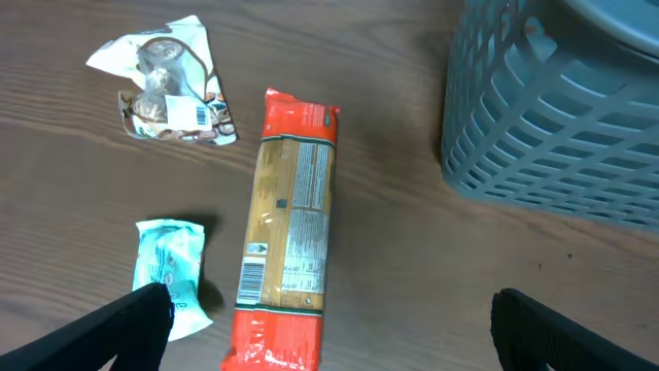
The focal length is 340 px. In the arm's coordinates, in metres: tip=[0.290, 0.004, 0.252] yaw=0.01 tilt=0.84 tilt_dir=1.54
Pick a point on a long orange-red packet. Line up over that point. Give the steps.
Long orange-red packet: pixel (278, 319)
Where the gripper would land: (318, 316)
Offset right in the image ≈ -0.036 m
Offset up in the image ≈ -0.004 m
Image right, in the arm's axes = (cos(yaw), sin(yaw)) = (cos(0.01), sin(0.01)) = (1.000, 0.010)
Image up, in the arm's axes = (-sin(yaw), cos(yaw)) = (-0.010, 1.000)
Move = offset right × image right + offset up × image up = -0.036 × (1.000, 0.010) + (-0.004) × (-0.010, 1.000) = (-0.036, -0.004) m
Target = tip + move = (0.290, 0.004) + (-0.036, -0.004) = (0.254, 0.000) m
Length of the move = √((-0.036)² + (-0.004)²) = 0.036 m
Lined up to begin with (within 0.02 m)? 0.036 ≥ 0.02, so no
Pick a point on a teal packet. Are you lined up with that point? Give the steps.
Teal packet: pixel (170, 250)
Where the gripper would land: (318, 316)
Offset right in the image ≈ -0.144 m
Offset up in the image ≈ 0.056 m
Image right, in the arm's axes = (cos(yaw), sin(yaw)) = (cos(0.01), sin(0.01)) = (1.000, 0.010)
Image up, in the arm's axes = (-sin(yaw), cos(yaw)) = (-0.010, 1.000)
Move = offset right × image right + offset up × image up = -0.144 × (1.000, 0.010) + 0.056 × (-0.010, 1.000) = (-0.145, 0.055) m
Target = tip + move = (0.290, 0.004) + (-0.145, 0.055) = (0.145, 0.059) m
Length of the move = √((-0.145)² + 0.055²) = 0.155 m
Lined up (within 0.02 m)? 0.155 ≥ 0.02, so no
